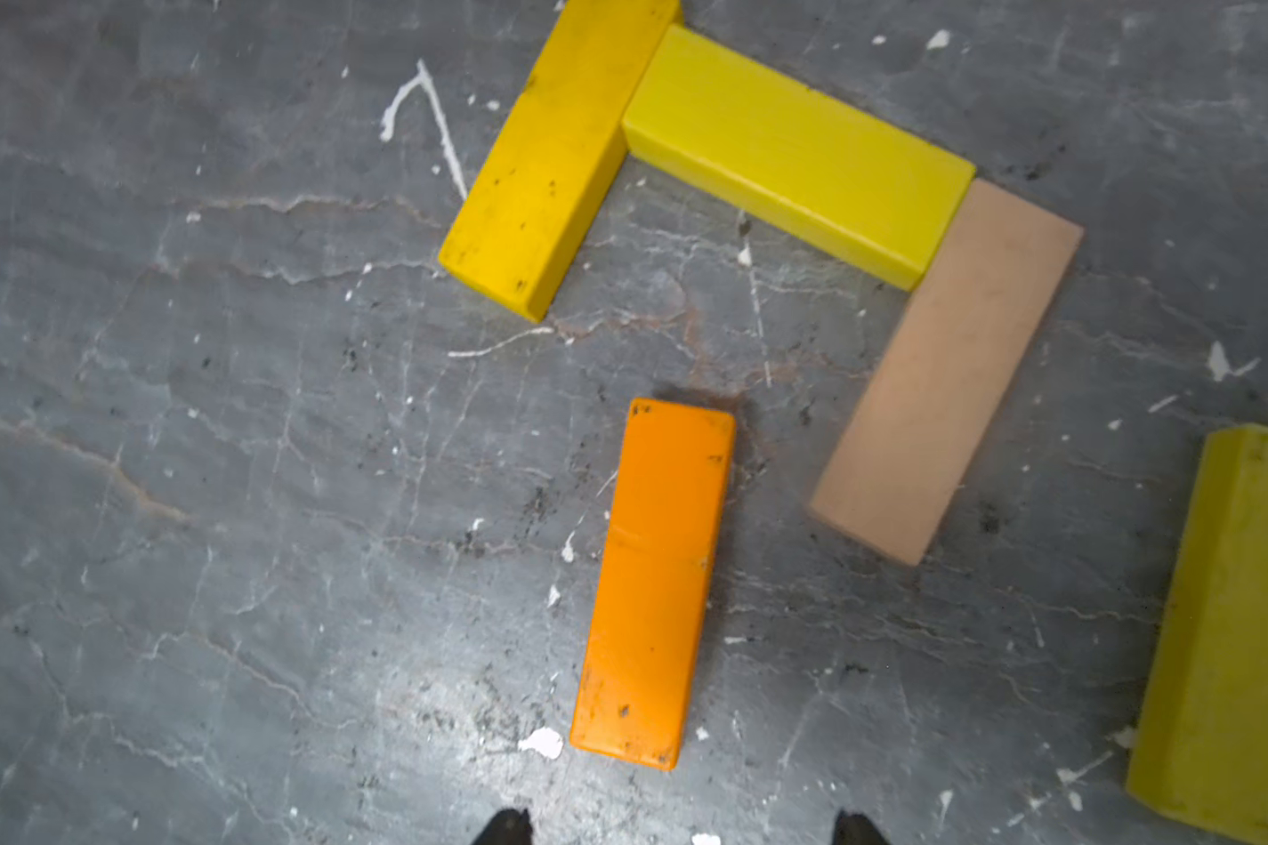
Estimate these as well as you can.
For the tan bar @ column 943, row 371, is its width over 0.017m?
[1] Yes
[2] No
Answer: [1]
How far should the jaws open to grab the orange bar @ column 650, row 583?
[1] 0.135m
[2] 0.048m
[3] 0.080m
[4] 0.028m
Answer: [4]
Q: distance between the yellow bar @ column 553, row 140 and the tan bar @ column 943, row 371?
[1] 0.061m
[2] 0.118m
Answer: [2]
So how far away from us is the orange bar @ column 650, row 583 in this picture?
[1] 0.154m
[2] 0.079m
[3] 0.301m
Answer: [1]
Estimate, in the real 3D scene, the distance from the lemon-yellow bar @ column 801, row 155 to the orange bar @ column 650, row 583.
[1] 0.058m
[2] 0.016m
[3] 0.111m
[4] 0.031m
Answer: [3]
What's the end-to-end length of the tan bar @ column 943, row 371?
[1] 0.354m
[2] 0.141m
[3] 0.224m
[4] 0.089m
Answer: [4]
